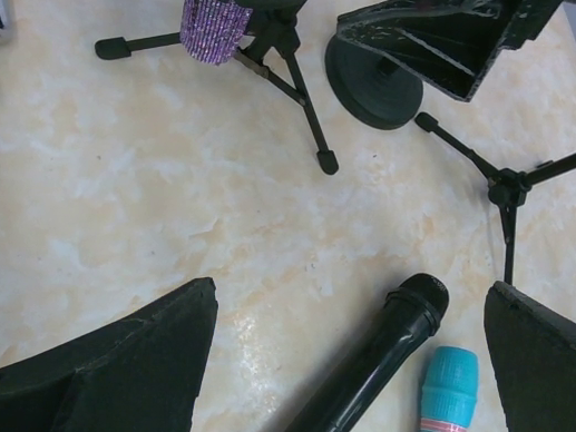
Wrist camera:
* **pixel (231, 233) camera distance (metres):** 0.37
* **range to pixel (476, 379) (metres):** 0.38
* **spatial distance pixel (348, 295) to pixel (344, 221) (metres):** 0.06
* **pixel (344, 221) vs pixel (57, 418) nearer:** pixel (57, 418)
